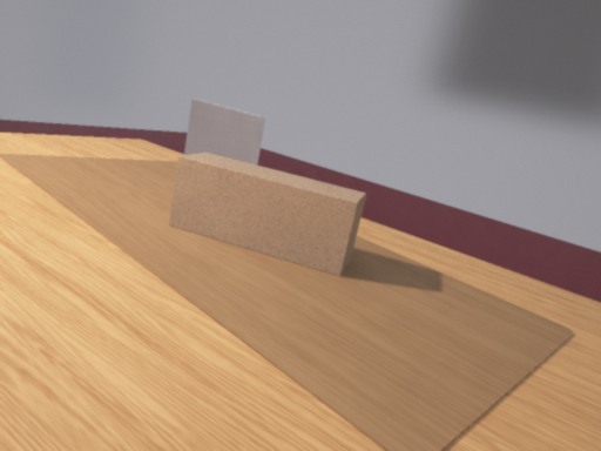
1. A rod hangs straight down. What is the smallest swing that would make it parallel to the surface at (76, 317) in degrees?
approximately 90°
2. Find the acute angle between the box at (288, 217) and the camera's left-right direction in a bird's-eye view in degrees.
approximately 16°
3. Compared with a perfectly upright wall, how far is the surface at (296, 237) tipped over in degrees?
approximately 0°
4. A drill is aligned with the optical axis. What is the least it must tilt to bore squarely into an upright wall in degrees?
approximately 15°
